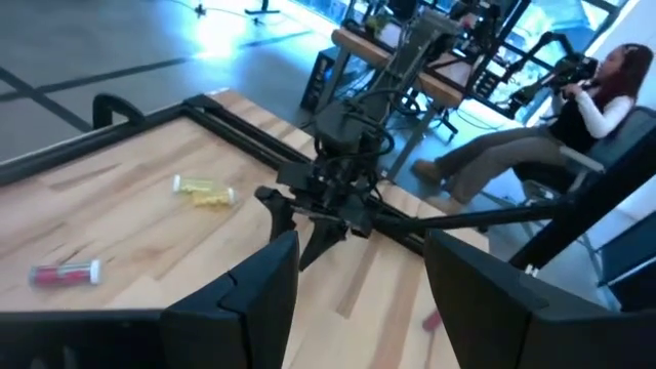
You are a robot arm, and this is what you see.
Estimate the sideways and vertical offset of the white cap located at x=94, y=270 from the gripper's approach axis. Left: 290 mm, down: 168 mm
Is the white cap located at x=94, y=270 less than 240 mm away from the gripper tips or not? No
